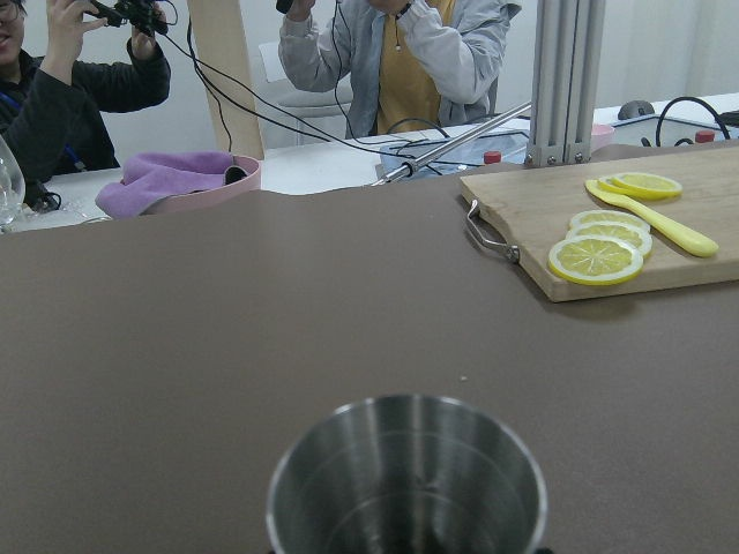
Taking depth into account, the point at 449,224 and the point at 325,293 are 158 millimetres apart.
Between the point at 583,179 and the point at 732,494, the one closer to the camera is the point at 732,494.
The point at 732,494 and the point at 655,113 are 1159 millimetres apart.
Relative to the camera, the point at 387,244 sits at a depth of 468 millimetres.
The straight-line distance between the point at 583,179 and the point at 572,248 is 181 millimetres.
From the camera's viewpoint, the closer of the point at 572,248 and the point at 449,224 is the point at 572,248.
In terms of distance to the camera, between the point at 325,293 and the point at 655,113 the larger belongs to the point at 655,113.
